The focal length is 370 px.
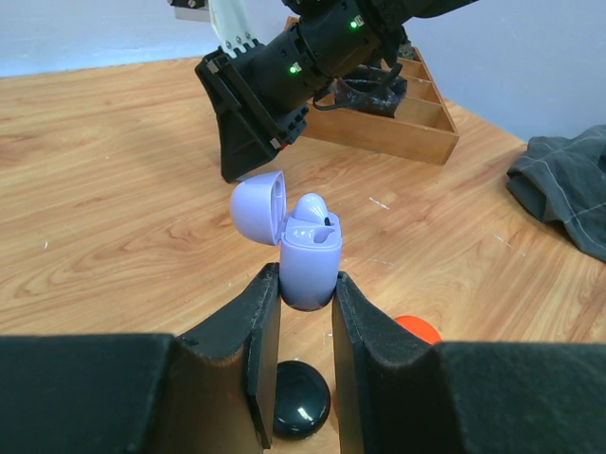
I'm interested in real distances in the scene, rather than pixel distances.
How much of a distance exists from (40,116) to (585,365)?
1.700ft

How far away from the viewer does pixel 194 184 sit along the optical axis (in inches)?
15.02

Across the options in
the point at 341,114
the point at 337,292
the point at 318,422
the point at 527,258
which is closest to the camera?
the point at 337,292

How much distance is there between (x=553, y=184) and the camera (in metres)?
0.449

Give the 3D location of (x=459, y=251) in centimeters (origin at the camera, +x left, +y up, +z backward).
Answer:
(-16.1, -2.2, -39.4)

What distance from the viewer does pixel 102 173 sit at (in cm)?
36.6

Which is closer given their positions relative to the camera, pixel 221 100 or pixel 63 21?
pixel 221 100

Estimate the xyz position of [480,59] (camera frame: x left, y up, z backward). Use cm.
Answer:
(-33.5, 33.5, -71.5)

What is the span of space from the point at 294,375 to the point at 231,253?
0.129 meters

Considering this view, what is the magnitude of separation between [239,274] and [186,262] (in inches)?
1.80

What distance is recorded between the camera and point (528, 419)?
0.029m

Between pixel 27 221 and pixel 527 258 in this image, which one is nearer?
pixel 27 221

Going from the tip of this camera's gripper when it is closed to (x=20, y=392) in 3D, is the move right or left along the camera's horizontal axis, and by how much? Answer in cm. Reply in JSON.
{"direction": "left", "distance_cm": 2.4}

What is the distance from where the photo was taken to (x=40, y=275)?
0.902 feet

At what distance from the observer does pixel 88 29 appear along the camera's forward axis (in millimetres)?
506

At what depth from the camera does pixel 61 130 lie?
0.401 m

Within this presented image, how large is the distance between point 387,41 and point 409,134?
0.734 feet

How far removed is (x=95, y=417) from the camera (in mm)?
34

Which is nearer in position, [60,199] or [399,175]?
[60,199]

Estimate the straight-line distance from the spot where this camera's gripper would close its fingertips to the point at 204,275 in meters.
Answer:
0.179

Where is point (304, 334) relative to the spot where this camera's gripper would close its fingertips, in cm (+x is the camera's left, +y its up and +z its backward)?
(0.3, -6.2, -13.7)

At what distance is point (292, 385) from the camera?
236 mm

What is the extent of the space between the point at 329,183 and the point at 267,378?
342 mm

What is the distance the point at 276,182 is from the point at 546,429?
109mm

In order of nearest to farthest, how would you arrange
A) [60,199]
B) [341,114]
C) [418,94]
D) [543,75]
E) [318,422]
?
[318,422]
[60,199]
[341,114]
[418,94]
[543,75]

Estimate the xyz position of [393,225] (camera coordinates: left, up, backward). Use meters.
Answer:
(-0.092, 0.005, -0.401)

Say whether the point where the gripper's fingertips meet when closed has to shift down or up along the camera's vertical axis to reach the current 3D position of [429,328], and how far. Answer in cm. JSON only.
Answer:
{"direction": "down", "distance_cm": 5.8}
